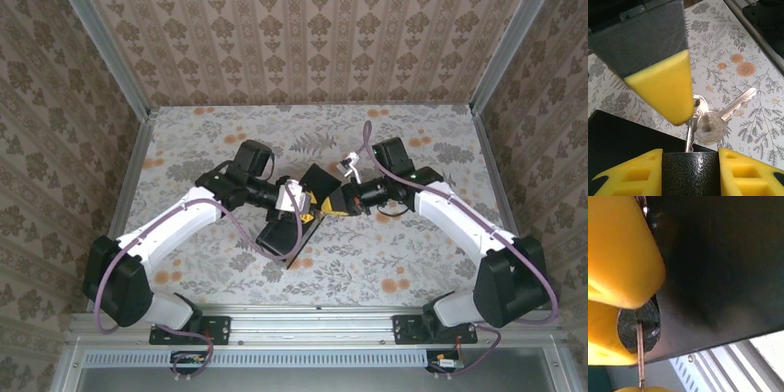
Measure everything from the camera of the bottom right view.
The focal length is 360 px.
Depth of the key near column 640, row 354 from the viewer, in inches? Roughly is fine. Approximately 4 inches
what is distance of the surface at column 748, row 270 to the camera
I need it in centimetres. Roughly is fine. Approximately 8 centimetres
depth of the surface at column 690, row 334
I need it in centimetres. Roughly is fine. Approximately 13 centimetres
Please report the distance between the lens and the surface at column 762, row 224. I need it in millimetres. Approximately 73 millimetres
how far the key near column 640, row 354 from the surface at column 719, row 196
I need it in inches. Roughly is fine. Approximately 2 inches
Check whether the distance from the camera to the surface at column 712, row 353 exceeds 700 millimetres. No
